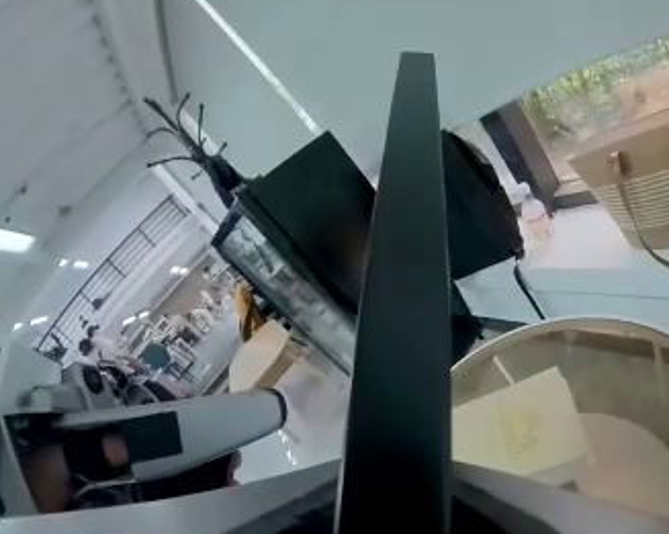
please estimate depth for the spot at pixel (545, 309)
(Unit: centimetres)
84.9 cm
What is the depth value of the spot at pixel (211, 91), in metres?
2.142 m
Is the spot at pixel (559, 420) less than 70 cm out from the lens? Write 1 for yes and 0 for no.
1
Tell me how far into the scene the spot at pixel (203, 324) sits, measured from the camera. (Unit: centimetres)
447.7 cm
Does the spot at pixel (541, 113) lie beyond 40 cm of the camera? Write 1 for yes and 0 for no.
1
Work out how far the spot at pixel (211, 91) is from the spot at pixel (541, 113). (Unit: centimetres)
217.6 cm
